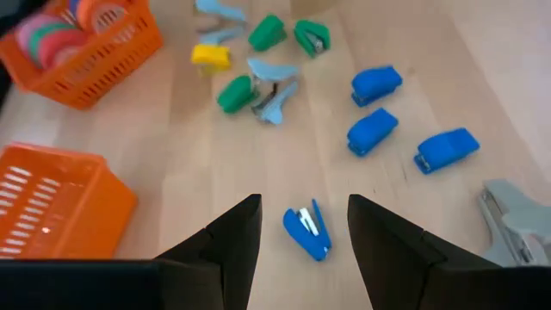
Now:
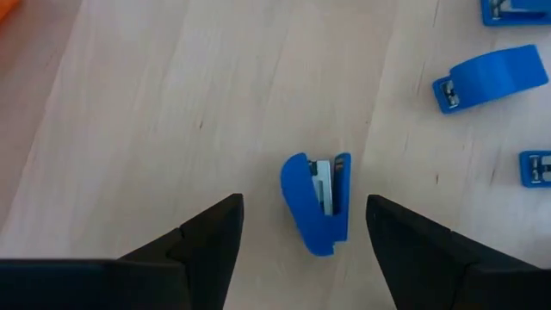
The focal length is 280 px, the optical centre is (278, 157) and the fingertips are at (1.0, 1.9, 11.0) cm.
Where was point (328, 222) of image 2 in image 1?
[317, 239]
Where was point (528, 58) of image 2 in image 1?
[382, 115]
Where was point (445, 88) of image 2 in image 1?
[351, 146]
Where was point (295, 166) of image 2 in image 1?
[288, 215]
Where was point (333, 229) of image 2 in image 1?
[321, 242]
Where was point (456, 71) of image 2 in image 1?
[350, 136]
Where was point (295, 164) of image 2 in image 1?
[288, 214]
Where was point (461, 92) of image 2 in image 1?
[358, 144]
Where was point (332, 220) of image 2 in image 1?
[319, 237]
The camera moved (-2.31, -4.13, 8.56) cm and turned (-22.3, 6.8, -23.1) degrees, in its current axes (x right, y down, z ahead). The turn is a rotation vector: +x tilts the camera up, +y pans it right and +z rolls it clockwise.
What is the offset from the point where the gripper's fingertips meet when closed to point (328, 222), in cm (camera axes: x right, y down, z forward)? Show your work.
Same point in image 1: (317, 239)
Lens distortion: small
Without the rotation = (317, 239) rotated by (22.3, -6.8, 23.1) degrees = (271, 132)
Parallax in y = 132 - 222 = -90 px
Pixels from centre = 132 - 157 = -25 px
Depth = (focal length * move down - pixels from centre * move ahead) / parallax = (280 * (-4.13) - (-25) * 8.56) / (-90) = (-1156.4 - (-214)) / (-90) = -942.4 / (-90) = 10.5 cm
Right of the camera = (x - centre x) * depth / focal length = (328 - 278) * 10.5 / 280 = 1.9 cm
Down from the camera = (y - centre y) * depth / focal length = (222 - 157) * 10.5 / 280 = 2.4 cm
From the fingertips = (right, down, depth) - fingertips = (1.9, 2.4, 10.5) - (1.0, 1.9, 11.0) = (0.9, 0.5, -0.5) cm
Between the fingers? yes
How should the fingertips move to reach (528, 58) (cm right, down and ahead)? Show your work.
Same point in image 1: (382, 115)
Lens distortion: small
Without the rotation = (382, 115) rotated by (22.3, -6.8, 23.1) degrees = (387, 42)
Parallax in x = 387 - 528 = -141 px
Pixels from centre = 387 - 278 = 109 px
Depth = (focal length * move right - pixels from centre * move ahead) / parallax = (280 * (-2.31) - 109 * 8.56) / (-141) = (-646.8 - 933.04) / (-141) = -1579.84 / (-141) = 11.2 cm
Right of the camera: about 10.2 cm
Down from the camera: about -4.0 cm
From the fingertips = (right, down, depth) - fingertips = (10.2, -4.0, 11.2) - (1.0, 1.9, 11.0) = (9.2, -5.9, 0.2) cm
Between the fingers? no
